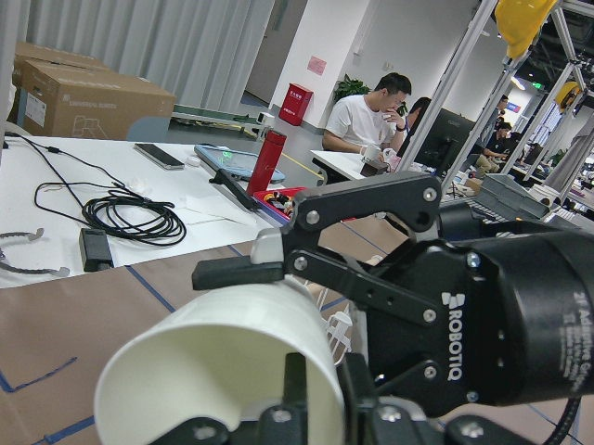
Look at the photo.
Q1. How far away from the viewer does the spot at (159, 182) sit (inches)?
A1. It's 48.5 inches away.

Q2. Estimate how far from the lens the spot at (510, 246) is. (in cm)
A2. 18.3 centimetres, roughly.

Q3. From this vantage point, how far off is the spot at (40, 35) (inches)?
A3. The depth is 120.7 inches.

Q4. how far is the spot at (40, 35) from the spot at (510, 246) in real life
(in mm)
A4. About 3734 millimetres.

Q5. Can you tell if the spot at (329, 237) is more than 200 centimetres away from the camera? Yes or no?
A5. no

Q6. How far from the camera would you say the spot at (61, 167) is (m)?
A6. It's about 1.088 metres away.

